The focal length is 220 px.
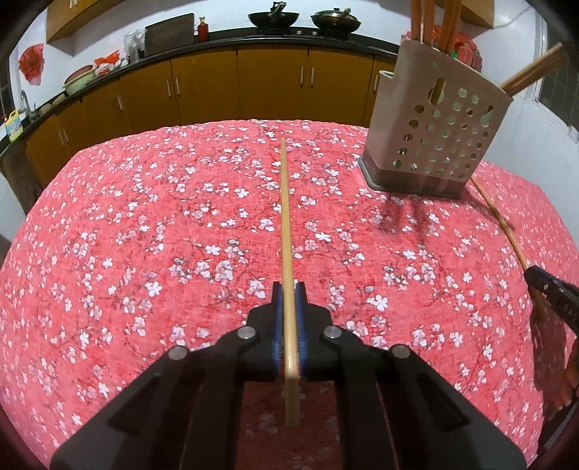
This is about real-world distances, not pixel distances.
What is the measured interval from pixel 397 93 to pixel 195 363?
0.203 m

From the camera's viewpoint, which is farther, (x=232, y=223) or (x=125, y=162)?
(x=125, y=162)

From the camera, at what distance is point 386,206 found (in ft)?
0.601

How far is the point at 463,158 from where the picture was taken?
16.2 centimetres

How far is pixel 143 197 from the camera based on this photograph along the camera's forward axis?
17.9cm

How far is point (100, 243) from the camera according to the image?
0.467 feet

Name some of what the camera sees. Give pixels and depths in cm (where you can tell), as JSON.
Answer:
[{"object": "red floral tablecloth", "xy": [145, 235], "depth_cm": 15.1}, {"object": "beige perforated utensil holder", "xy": [434, 134], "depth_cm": 14.6}, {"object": "wooden chopstick", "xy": [286, 217]}]

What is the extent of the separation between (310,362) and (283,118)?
4.420 feet

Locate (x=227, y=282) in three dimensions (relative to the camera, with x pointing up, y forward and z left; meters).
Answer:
(-0.029, 0.132, 0.038)

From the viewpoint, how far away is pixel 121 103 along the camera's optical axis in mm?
904

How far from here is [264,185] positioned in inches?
7.59

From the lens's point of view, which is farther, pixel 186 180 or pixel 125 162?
pixel 125 162

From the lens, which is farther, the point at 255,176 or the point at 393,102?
the point at 255,176

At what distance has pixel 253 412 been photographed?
8.5 centimetres

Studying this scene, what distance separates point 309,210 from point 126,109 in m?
1.509

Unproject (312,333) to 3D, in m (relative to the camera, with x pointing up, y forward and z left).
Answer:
(-0.038, 0.081, -0.009)

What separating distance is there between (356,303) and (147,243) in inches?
6.13

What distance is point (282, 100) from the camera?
1.101 meters
